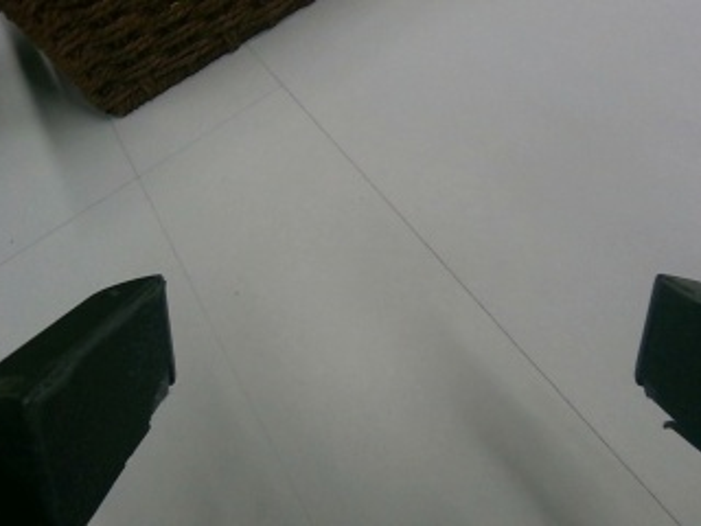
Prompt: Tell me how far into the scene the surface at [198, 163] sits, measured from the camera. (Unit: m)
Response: roughly 0.250m

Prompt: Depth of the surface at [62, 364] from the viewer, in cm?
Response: roughly 6.2cm

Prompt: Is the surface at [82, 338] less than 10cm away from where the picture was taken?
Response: yes

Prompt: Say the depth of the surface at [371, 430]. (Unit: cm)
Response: roughly 16.6cm

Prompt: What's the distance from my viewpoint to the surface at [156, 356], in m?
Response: roughly 0.082m

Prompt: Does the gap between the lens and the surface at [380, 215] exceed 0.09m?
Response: yes

